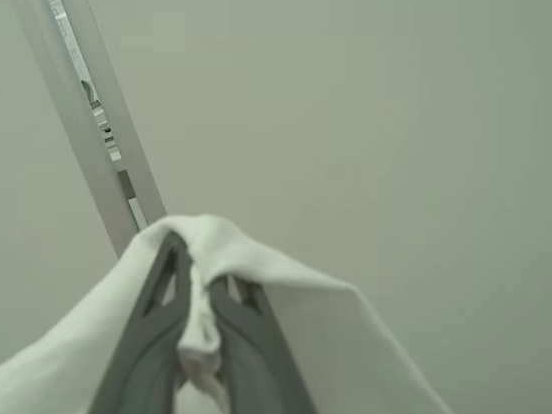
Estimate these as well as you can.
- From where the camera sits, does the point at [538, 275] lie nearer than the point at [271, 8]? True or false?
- False.
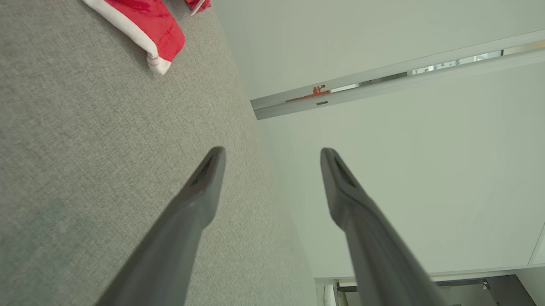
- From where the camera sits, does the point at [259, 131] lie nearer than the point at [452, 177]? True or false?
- True.
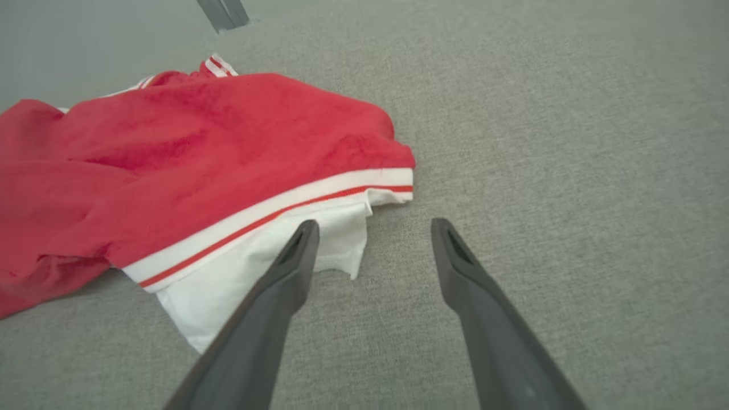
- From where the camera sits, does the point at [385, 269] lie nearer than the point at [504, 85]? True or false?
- True.
